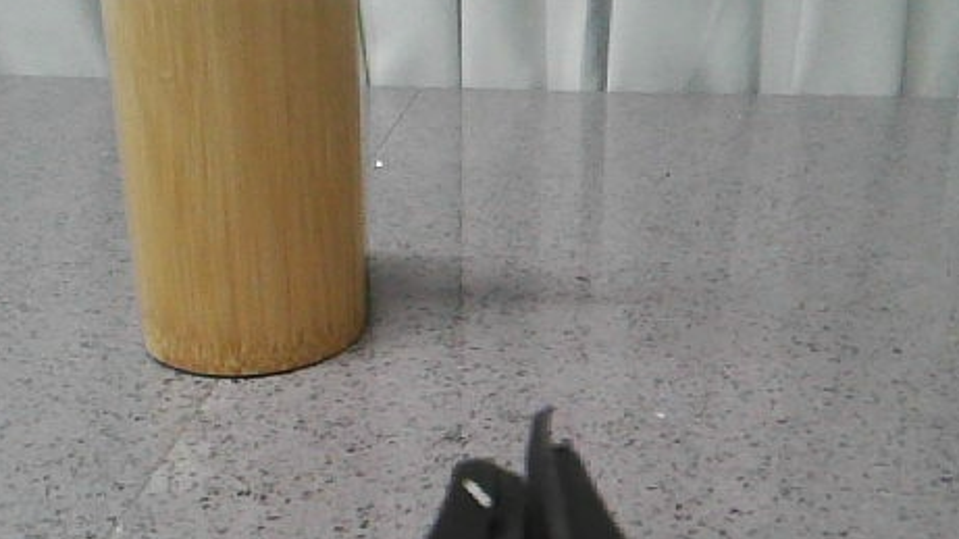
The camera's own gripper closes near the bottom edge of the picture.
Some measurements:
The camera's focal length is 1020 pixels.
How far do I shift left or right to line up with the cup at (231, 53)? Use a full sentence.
The off-center distance of the cup at (231, 53) from the gripper centerline is 8.6 cm to the left.
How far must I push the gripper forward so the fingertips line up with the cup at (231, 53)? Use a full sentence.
The forward distance from the fingertips along the approach axis to the cup at (231, 53) is 21.5 cm.
